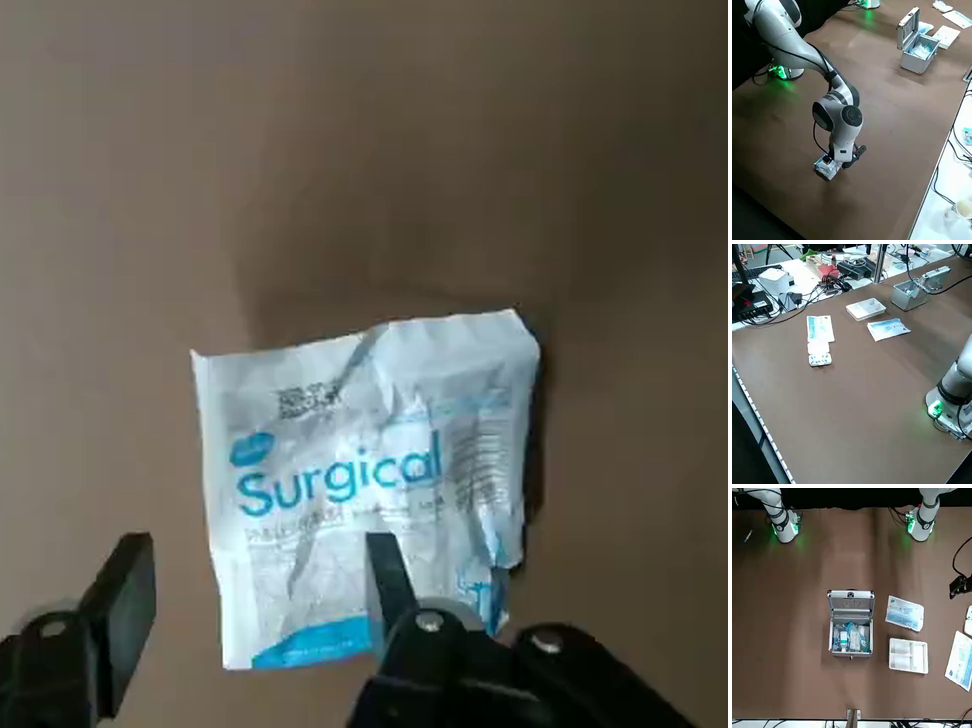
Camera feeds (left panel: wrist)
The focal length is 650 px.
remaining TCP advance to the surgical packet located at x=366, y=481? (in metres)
0.010m
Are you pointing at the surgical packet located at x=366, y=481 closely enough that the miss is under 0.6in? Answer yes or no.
No
